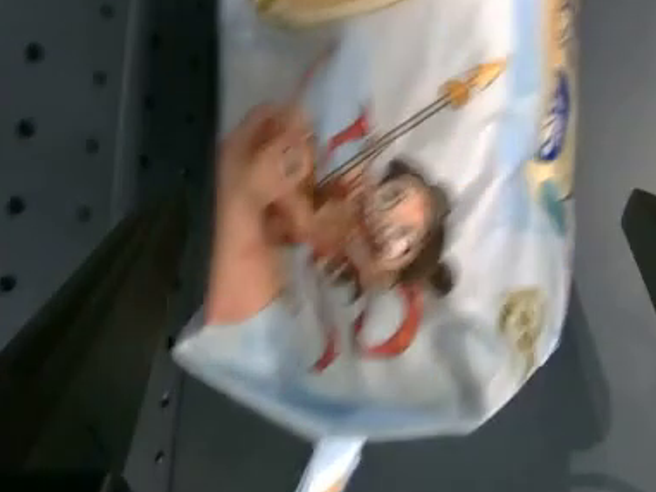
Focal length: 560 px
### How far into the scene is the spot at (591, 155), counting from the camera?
18.7 cm

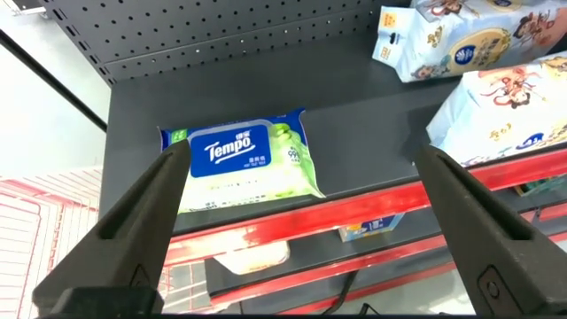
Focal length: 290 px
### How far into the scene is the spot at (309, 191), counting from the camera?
33.5 cm

